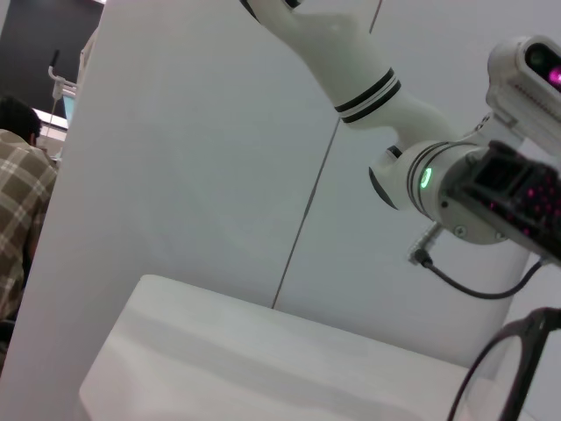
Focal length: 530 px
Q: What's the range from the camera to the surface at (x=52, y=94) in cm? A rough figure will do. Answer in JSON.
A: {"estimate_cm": 203}
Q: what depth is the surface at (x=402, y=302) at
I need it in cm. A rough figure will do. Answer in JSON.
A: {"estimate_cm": 82}
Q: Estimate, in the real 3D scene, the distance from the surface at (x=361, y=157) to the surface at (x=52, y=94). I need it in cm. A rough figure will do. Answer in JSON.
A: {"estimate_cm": 163}
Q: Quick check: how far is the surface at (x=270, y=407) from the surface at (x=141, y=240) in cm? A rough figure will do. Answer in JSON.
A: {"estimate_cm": 36}
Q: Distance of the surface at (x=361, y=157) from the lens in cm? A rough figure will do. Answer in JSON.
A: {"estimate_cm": 79}
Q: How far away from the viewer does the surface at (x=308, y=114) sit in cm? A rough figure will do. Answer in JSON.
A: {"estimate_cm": 78}
